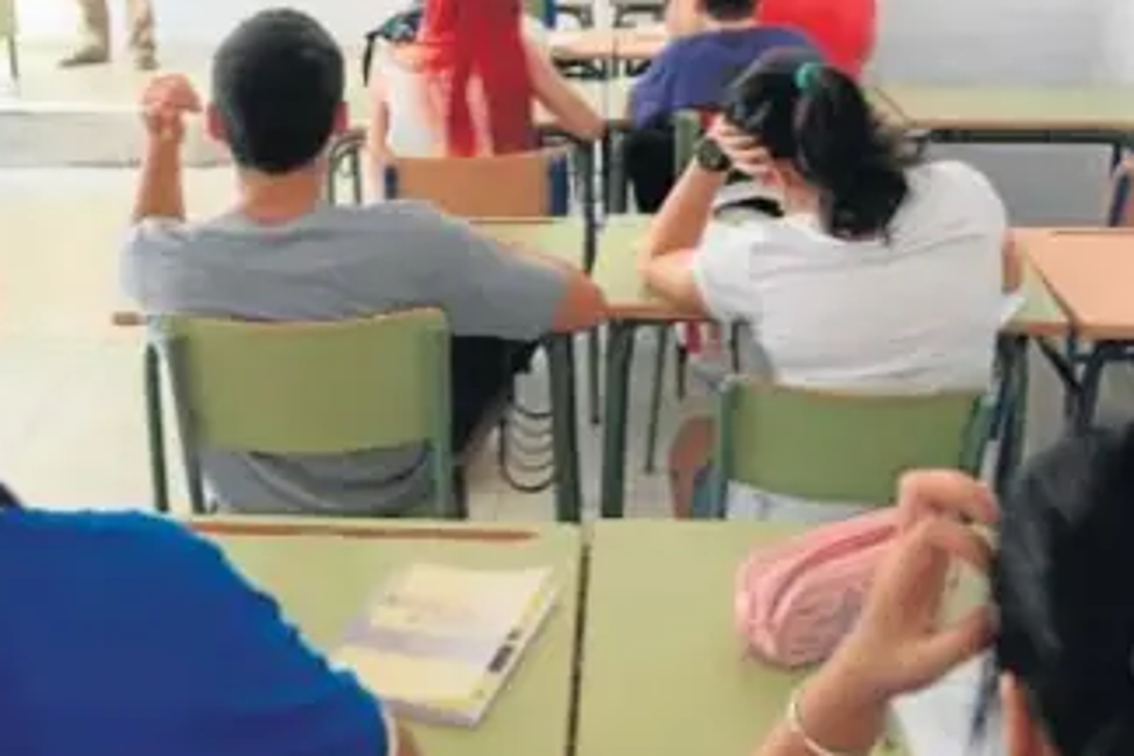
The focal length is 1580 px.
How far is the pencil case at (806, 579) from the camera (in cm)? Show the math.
Edge pixels: (871, 511), (797, 670)
Real size ≈ 16.3 cm
Size in the image = √((871 - 797)² + (670 - 511)²) = 175 px
Depth = focal length × real size / size in the image = 1580 × 16.3 / 175 = 147.2 cm
